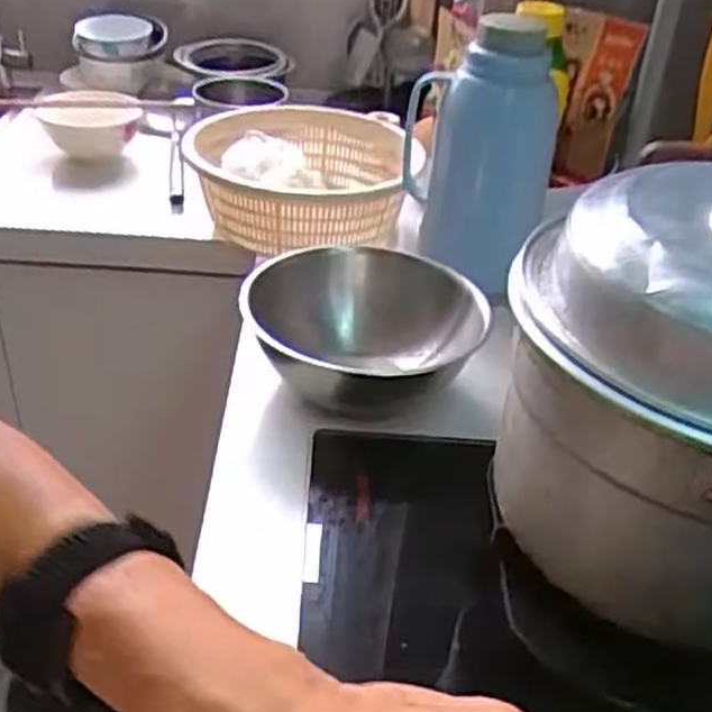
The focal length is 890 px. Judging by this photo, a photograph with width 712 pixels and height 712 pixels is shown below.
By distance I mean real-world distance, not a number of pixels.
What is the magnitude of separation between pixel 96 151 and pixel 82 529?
1032 mm

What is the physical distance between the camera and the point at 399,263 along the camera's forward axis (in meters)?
0.883

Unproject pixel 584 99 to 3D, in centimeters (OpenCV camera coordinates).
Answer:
(31.5, -35.2, 126.4)

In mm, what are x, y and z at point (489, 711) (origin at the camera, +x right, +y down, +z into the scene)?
(40, 107, 260)

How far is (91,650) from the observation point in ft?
0.864

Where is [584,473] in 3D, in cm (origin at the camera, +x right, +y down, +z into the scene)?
(12.4, 6.4, 48.1)

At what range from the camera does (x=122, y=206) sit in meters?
1.249

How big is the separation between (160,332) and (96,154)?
0.278m

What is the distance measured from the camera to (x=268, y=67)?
1.442m

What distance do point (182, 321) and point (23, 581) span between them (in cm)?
87.9

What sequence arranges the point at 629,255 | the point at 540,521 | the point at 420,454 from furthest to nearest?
1. the point at 420,454
2. the point at 540,521
3. the point at 629,255

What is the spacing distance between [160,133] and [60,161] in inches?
6.18

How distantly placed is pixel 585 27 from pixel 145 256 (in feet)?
2.102

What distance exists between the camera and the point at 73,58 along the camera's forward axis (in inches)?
56.72

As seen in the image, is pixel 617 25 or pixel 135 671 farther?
pixel 617 25

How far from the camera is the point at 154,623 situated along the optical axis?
26.2 cm

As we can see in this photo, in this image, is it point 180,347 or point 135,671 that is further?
point 180,347

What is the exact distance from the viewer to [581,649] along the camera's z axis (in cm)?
57.0

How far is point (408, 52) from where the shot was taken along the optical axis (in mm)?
1453

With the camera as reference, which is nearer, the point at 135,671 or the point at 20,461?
the point at 135,671

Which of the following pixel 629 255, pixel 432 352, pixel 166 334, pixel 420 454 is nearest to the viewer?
pixel 629 255

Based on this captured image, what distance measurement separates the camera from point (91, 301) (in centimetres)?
114.7

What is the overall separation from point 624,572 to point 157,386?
82.3cm
